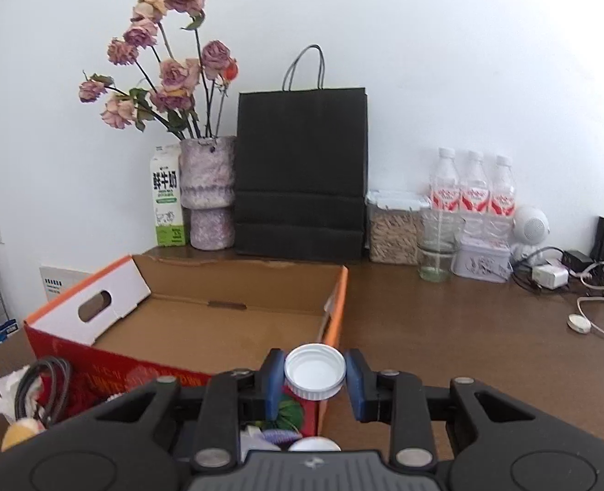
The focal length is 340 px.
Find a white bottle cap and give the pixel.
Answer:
(315, 375)

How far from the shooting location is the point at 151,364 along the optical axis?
23.6cm

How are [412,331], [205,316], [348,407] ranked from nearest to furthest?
[348,407]
[412,331]
[205,316]

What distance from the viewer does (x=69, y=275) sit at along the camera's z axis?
104.2 centimetres

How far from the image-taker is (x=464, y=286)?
530 millimetres

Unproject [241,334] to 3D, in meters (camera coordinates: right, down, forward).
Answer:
(-0.075, 0.107, 0.404)

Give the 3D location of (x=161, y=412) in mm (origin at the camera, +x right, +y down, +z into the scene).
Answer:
(-34, 39, 69)

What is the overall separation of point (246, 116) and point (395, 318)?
0.458 metres

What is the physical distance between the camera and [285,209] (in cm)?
64.7

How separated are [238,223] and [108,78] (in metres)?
0.453

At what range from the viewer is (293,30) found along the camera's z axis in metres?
0.641

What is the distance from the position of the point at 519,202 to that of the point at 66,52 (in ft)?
4.471

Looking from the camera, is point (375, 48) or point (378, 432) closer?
point (378, 432)

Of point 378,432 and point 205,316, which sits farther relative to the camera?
point 205,316

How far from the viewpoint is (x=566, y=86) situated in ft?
1.692

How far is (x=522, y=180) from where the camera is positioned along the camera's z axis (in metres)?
0.606

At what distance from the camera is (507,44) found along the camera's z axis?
0.531 metres

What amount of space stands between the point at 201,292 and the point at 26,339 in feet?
0.952
